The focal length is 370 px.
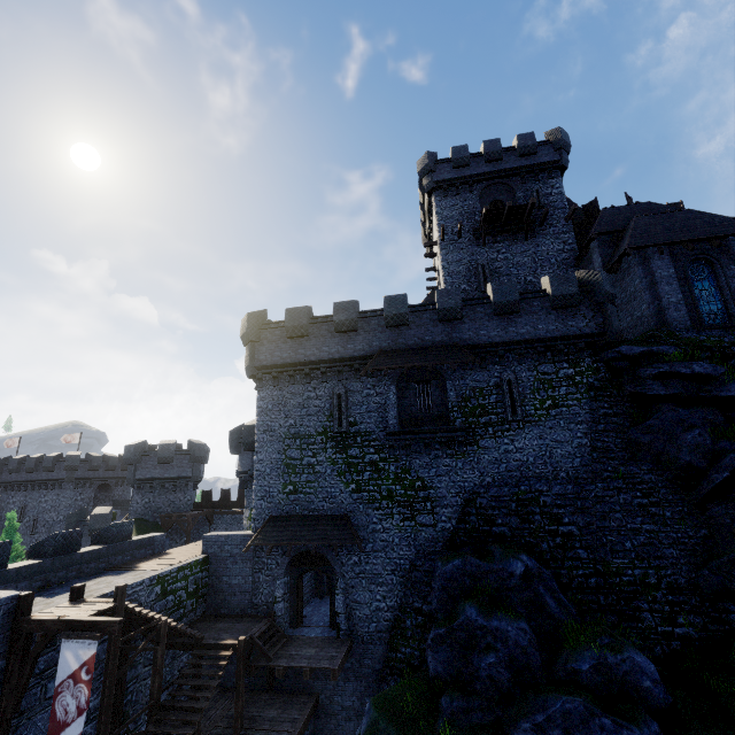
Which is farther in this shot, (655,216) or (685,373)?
(655,216)

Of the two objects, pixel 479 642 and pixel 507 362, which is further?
pixel 507 362

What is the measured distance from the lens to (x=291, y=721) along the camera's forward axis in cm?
1542

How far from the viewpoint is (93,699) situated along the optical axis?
12.9 m

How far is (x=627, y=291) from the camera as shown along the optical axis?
69.1ft

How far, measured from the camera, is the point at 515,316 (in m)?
20.1

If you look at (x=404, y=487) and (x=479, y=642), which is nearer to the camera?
(x=479, y=642)

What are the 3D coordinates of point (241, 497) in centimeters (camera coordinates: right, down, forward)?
(-1260, 1306, 3681)

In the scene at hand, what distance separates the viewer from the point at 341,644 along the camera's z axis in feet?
55.7

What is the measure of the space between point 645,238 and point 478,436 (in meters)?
14.4

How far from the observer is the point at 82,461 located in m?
45.8

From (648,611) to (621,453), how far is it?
6.47 metres

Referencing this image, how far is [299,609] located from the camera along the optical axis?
19.4 meters

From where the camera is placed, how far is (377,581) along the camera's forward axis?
59.9 feet

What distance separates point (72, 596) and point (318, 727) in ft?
41.4

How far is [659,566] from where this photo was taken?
15656 millimetres

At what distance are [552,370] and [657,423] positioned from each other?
5009mm

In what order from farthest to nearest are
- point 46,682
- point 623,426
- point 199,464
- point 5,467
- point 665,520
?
point 5,467 > point 199,464 > point 623,426 > point 665,520 > point 46,682

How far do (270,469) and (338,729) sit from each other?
12259 millimetres

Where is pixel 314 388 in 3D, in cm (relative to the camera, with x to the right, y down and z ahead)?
(-313, 125, 2155)

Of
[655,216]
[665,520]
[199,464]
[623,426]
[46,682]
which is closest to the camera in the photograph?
[46,682]

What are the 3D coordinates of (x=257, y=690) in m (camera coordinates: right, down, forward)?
(-5.30, 15.63, 17.77)

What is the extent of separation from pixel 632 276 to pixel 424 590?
19946 millimetres
